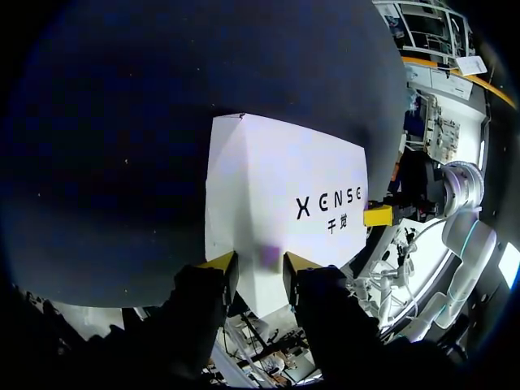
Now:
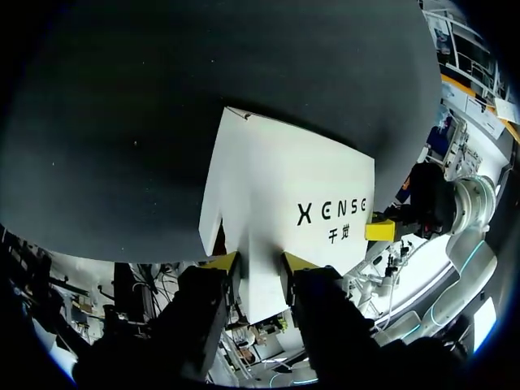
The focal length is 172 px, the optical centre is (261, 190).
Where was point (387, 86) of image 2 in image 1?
[357, 77]
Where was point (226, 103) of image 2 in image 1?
[215, 113]
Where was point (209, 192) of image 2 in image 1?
[214, 206]
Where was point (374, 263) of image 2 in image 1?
[383, 259]
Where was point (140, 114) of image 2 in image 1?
[130, 129]
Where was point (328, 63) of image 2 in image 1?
[302, 63]
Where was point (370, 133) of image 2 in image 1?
[353, 125]
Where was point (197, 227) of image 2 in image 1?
[205, 253]
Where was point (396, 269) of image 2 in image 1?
[407, 256]
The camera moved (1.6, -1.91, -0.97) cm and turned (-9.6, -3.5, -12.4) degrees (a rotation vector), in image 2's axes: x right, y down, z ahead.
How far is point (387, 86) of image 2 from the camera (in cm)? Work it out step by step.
Match in image 1: (357, 77)
Lens distortion: too large to triangulate
Estimated depth ≈ 17.1 cm
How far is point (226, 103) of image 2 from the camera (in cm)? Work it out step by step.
Match in image 1: (215, 113)
Lens distortion: too large to triangulate
Estimated depth ≈ 12.1 cm
